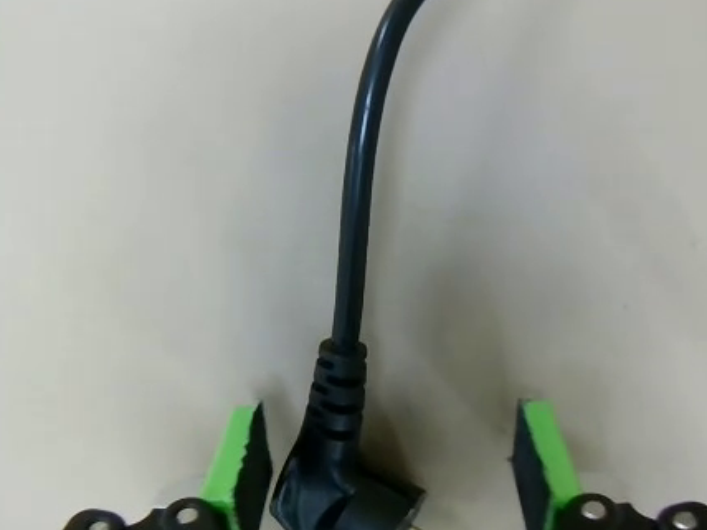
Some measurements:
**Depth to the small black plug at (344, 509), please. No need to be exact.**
14 centimetres

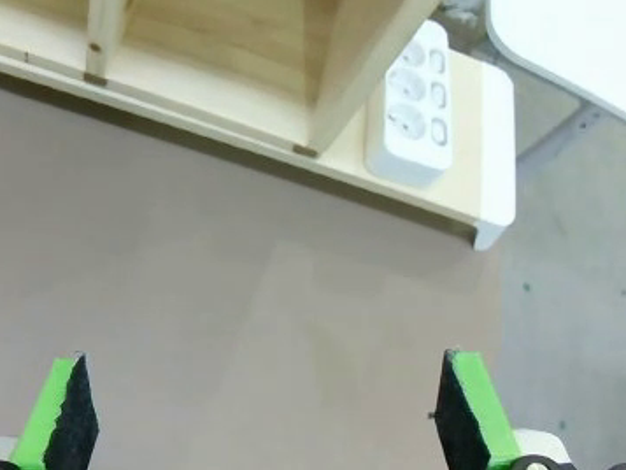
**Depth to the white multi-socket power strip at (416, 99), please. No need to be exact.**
57 centimetres

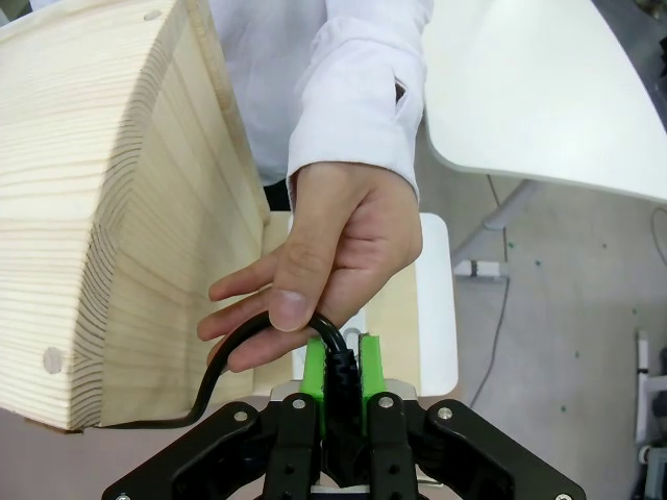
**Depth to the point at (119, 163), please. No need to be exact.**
11 centimetres

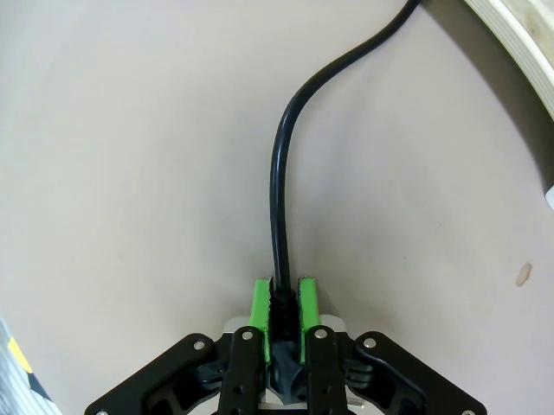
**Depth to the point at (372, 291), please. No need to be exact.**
16 centimetres

